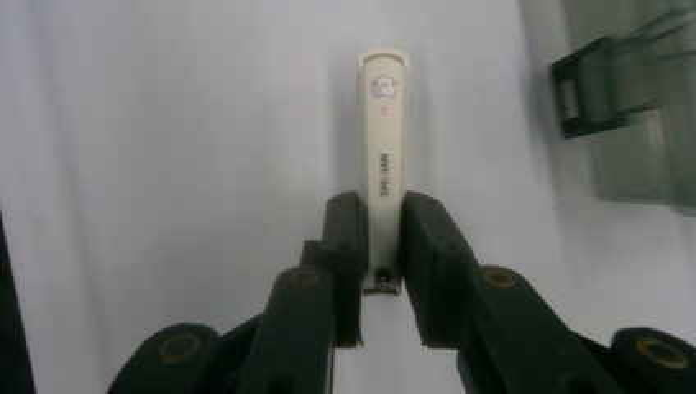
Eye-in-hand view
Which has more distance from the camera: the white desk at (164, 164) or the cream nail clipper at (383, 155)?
The white desk is more distant.
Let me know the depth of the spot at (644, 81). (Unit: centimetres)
9.4 centimetres or so.
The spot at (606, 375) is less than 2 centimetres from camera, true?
nope
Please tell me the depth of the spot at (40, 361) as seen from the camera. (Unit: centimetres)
12.4 centimetres.
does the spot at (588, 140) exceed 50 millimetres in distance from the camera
yep
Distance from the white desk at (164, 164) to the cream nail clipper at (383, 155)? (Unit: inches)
approx 3.2 inches
